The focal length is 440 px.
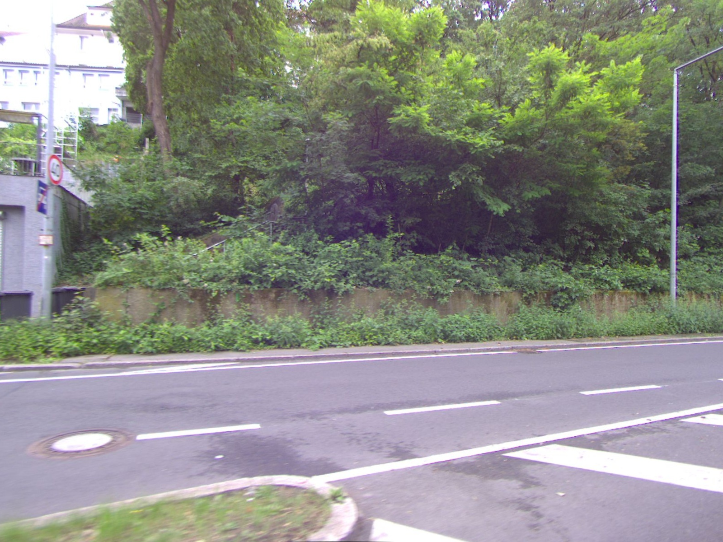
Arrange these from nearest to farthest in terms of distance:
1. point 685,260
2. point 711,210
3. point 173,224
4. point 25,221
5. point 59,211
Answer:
point 25,221 < point 59,211 < point 173,224 < point 685,260 < point 711,210

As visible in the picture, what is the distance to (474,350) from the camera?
966 centimetres

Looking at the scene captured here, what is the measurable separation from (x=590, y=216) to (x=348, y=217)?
8.89 metres

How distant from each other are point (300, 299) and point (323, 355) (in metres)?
2.15

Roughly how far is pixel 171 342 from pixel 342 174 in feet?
19.4

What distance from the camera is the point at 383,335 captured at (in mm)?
10507

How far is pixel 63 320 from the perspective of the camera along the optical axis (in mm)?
8265

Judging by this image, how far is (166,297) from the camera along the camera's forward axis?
30.2 ft

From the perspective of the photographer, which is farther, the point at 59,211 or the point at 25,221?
the point at 59,211

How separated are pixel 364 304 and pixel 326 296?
1.00m

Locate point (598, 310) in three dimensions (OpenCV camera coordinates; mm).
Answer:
(6789, 1108, 13102)

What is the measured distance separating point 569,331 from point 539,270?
5.82 feet

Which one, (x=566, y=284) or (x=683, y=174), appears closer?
(x=566, y=284)

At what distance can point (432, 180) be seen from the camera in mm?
12839

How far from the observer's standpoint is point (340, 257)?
11.4 metres

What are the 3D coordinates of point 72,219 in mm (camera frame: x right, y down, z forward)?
(-9172, -1579, 13687)

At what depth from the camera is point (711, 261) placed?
18.7m

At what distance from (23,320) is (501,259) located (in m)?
12.6

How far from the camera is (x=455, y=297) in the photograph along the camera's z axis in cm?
1217

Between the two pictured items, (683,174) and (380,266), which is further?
(683,174)

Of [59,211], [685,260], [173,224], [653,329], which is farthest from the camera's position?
[685,260]

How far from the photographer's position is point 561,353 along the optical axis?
31.2 ft

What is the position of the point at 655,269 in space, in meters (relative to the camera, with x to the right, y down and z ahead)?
(9.61, -0.03, 15.04)
